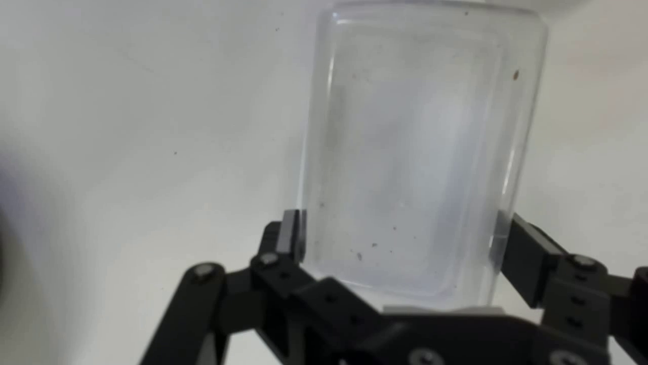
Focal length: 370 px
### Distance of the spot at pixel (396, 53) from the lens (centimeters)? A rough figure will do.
20 centimeters

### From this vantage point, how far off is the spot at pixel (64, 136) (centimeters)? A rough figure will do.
24 centimeters

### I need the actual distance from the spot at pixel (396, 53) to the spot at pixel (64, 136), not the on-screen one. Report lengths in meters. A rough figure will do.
0.21 meters

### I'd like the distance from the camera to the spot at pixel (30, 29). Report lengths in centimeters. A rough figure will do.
22 centimeters

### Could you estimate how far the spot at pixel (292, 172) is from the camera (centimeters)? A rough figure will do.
23 centimeters

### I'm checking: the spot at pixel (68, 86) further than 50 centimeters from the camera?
No

